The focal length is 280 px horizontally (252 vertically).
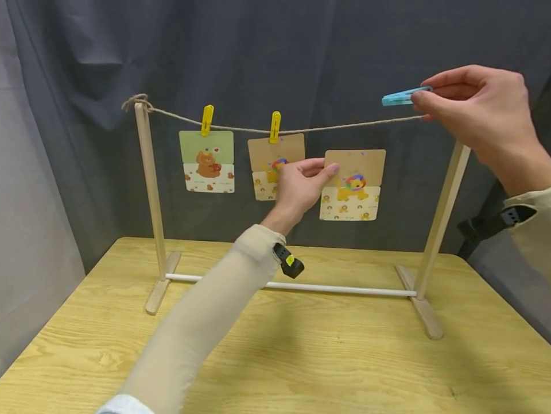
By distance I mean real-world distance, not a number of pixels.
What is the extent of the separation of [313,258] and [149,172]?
0.515m

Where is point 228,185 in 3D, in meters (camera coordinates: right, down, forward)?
(-0.091, -0.047, 0.538)

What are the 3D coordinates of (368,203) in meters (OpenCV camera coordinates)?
(0.155, -0.007, 0.509)

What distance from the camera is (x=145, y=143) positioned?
19.07 inches

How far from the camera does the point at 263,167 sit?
1.689ft

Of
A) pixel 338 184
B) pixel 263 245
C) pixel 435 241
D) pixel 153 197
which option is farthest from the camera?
pixel 435 241

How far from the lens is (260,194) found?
1.791ft

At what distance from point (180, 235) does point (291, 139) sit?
0.526m

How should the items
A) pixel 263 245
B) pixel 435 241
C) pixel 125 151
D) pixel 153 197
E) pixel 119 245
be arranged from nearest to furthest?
pixel 263 245 → pixel 153 197 → pixel 435 241 → pixel 125 151 → pixel 119 245

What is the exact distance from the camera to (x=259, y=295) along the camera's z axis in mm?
655

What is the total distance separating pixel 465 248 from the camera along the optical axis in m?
0.891

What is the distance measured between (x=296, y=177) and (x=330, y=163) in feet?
0.242

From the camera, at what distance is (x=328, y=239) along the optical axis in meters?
0.855

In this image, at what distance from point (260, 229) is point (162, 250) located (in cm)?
33.2

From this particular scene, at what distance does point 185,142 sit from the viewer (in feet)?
1.603

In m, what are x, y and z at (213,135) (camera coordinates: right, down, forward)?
(-0.108, -0.140, 0.482)

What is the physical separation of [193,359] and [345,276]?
51.5cm

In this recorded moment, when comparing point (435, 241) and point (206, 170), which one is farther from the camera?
point (435, 241)

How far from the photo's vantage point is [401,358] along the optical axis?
55.2 cm

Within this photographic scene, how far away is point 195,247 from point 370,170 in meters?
0.540

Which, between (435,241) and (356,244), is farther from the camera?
(356,244)

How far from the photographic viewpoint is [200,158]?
504 mm

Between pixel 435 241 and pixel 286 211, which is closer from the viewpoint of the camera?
pixel 286 211
